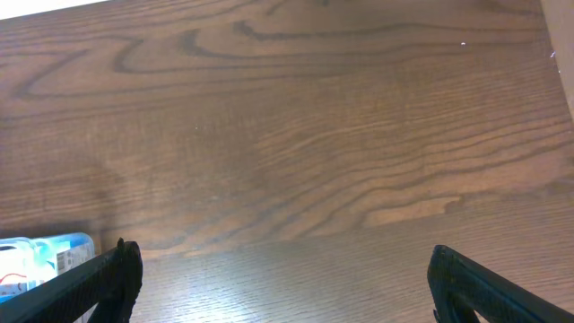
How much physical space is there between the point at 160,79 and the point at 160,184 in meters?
0.137

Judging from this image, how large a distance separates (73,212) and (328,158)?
13.03 inches

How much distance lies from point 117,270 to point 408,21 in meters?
0.410

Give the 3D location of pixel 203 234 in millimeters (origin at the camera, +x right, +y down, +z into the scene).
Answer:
(-100, 92, 359)

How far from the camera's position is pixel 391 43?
0.368 m

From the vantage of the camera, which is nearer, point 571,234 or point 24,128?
point 571,234

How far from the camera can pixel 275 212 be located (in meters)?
0.357

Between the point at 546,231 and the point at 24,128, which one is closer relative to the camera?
the point at 546,231

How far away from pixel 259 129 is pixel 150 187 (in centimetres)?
15.6

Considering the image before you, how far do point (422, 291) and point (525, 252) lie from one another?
5.06 inches

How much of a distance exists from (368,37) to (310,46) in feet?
0.243

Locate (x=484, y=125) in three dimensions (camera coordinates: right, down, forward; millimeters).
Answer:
(246, -43, 354)

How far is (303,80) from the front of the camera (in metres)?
0.369

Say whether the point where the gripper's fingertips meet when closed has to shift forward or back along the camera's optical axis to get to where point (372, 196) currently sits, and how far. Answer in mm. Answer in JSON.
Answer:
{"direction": "forward", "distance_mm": 258}

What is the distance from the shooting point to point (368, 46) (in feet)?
1.211

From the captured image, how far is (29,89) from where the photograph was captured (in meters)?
0.385

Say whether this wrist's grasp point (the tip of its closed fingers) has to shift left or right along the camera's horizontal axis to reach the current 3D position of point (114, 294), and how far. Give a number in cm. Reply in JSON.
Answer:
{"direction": "left", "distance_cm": 4.8}

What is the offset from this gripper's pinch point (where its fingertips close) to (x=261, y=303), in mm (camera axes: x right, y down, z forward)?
(-27, 138, 254)

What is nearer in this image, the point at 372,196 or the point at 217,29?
the point at 372,196

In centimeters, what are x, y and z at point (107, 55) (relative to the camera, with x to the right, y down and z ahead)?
(-23.6, -14.0, 38.4)

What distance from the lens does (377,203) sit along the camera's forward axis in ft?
1.155

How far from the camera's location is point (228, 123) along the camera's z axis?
369 millimetres

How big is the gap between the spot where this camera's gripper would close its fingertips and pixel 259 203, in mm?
266

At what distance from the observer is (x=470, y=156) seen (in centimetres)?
35.2

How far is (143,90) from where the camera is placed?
14.88 inches
